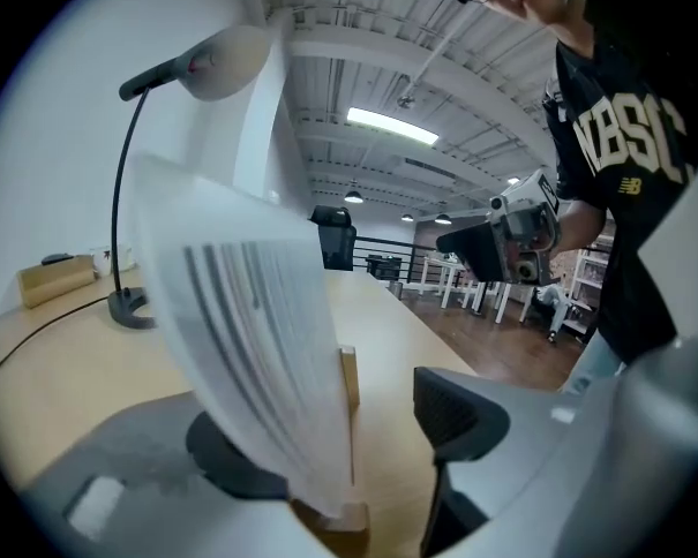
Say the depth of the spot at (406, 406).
Approximately 13.2 cm.
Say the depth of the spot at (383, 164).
Approximately 375.5 cm.
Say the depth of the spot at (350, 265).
Approximately 151.6 cm.
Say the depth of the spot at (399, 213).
Approximately 477.4 cm.
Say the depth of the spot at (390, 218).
Approximately 479.5 cm.
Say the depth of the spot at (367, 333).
Approximately 25.5 cm.
